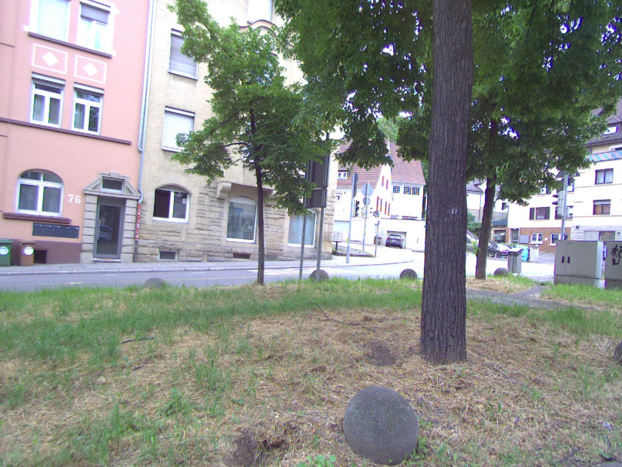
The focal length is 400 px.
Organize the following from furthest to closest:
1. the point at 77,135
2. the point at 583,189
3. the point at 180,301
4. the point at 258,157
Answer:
the point at 583,189
the point at 77,135
the point at 258,157
the point at 180,301

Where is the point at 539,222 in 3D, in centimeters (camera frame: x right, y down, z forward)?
(2788, -128, 5076)

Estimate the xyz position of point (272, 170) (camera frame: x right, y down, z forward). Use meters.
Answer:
(-0.72, -1.10, 7.34)

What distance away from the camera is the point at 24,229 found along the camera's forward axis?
1429cm

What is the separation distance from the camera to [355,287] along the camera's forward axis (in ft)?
27.2

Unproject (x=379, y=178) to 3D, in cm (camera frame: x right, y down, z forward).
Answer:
(819, -645, 4948)

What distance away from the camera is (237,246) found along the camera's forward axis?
18.8 metres

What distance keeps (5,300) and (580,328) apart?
26.9 feet

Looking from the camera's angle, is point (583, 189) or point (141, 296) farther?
point (583, 189)

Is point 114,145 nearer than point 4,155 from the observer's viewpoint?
No

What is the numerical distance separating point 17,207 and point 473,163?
15.7m

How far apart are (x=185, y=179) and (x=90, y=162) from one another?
12.5 feet

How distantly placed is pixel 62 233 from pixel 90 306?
1150 centimetres

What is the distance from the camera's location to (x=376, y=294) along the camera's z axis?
6.79m

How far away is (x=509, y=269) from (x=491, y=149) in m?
4.95

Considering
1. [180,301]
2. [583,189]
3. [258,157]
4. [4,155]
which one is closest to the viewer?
[180,301]

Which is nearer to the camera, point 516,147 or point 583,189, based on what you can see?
point 516,147

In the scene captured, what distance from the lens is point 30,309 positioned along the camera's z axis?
16.7 ft

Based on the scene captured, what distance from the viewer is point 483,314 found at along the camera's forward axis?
6.01 meters

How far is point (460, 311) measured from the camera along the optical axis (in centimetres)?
616

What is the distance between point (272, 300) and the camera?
6.50 meters

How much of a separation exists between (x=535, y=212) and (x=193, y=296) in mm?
54131

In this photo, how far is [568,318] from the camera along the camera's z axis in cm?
613
